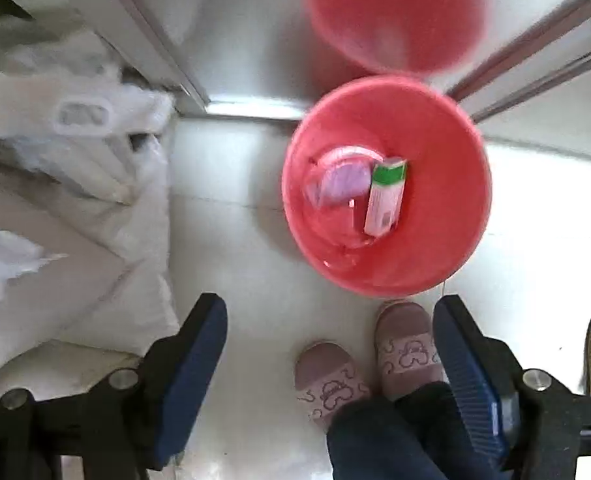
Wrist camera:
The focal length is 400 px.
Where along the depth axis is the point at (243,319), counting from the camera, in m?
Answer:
Approximately 0.610 meters.
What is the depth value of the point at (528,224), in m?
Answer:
Approximately 0.643 meters.
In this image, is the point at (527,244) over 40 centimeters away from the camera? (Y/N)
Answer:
Y.
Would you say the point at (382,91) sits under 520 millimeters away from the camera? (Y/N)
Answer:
Y.
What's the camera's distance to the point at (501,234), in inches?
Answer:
Approximately 25.2 inches.
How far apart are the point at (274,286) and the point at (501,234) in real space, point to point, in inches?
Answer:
Approximately 15.6 inches.
